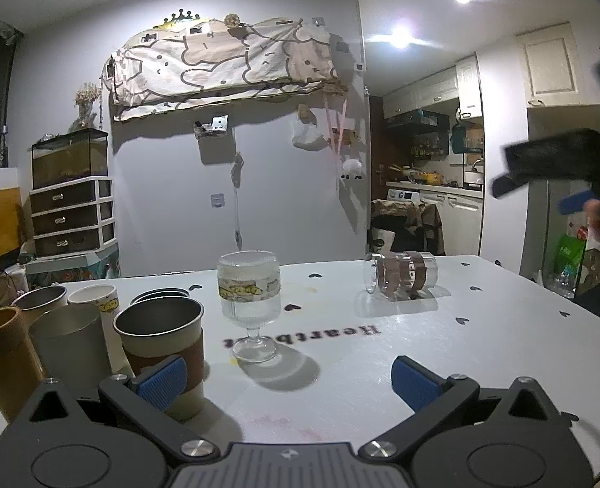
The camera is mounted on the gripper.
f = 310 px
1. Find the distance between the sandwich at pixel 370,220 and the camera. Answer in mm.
Not in frame.
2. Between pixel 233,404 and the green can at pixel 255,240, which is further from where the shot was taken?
No green can in view.
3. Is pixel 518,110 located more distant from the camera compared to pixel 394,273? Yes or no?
Yes.
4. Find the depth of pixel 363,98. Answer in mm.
Around 1301 millimeters.
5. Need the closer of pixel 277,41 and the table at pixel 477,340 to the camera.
The table at pixel 477,340.
